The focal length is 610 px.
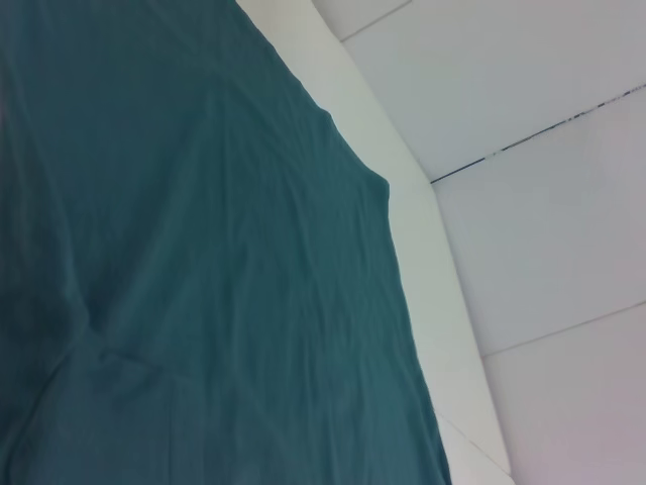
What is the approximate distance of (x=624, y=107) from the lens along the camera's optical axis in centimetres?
109.0

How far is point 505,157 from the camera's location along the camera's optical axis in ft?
3.872

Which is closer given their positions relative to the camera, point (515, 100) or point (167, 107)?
point (167, 107)

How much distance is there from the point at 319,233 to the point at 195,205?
0.193 meters

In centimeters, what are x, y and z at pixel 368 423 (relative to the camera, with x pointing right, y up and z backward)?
(4.1, -14.0, -48.7)

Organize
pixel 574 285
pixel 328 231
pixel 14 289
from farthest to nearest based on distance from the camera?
pixel 574 285 → pixel 328 231 → pixel 14 289

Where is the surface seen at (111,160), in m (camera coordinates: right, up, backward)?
(-0.106, 0.045, -0.319)

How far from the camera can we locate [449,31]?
3.200ft

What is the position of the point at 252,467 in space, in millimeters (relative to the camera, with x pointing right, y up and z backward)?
(-34, -116, -327)

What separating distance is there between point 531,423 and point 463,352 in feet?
0.517

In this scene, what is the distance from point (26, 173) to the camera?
0.259 metres

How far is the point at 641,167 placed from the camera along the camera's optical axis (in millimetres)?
1032

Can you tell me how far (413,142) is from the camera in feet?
3.791

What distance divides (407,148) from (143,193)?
34.19 inches

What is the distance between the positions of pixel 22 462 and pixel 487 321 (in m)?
0.938

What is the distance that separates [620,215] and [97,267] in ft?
3.123

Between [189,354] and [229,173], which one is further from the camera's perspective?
[229,173]

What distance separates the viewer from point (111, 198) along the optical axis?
0.306 m

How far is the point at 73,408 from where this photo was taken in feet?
0.745

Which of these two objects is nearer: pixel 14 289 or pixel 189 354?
pixel 14 289

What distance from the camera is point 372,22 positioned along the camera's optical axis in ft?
3.126

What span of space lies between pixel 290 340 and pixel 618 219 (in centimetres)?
79.3

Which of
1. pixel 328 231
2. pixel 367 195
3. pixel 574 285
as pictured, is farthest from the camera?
pixel 574 285
